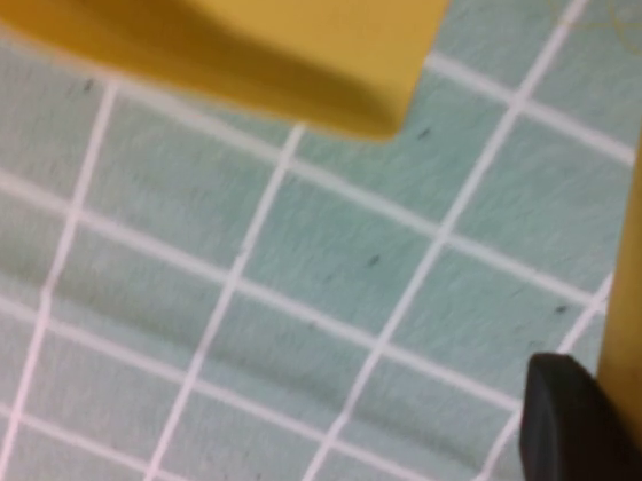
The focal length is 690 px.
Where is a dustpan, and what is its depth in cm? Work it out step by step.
Position in the image: (302, 25)
Edges: (24, 34), (433, 34)
Span in pixels = 433 − 24 = 409 px
True span ≈ 10.2 cm
Distance from the camera = focal length × true span / span in pixels = 690 × 10.2 / 409 = 17.2 cm
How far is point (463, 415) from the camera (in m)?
0.215
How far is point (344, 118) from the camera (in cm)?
18.1
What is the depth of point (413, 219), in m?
0.191
